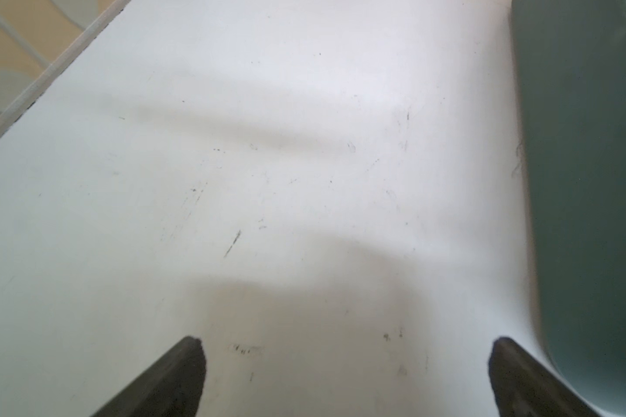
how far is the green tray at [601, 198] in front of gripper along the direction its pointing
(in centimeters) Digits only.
3.4

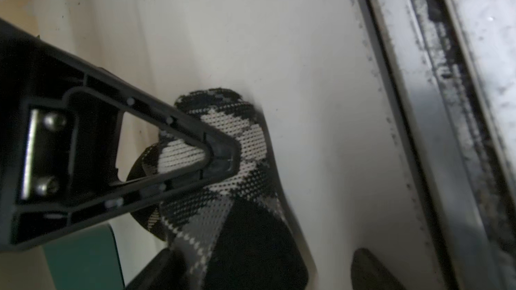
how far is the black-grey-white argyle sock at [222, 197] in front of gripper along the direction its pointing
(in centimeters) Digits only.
1.4

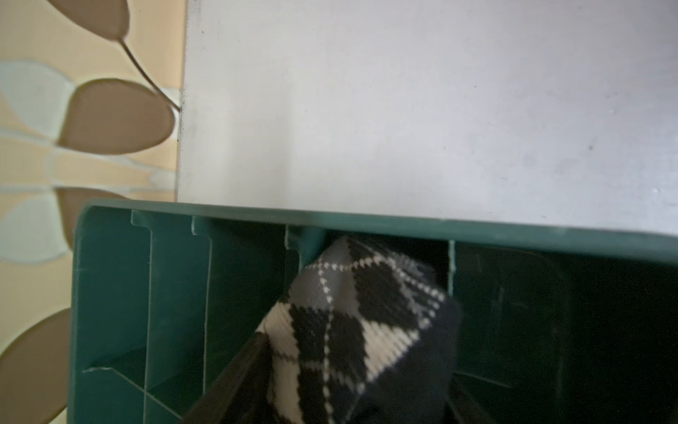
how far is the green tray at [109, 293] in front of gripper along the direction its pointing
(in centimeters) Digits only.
7.1

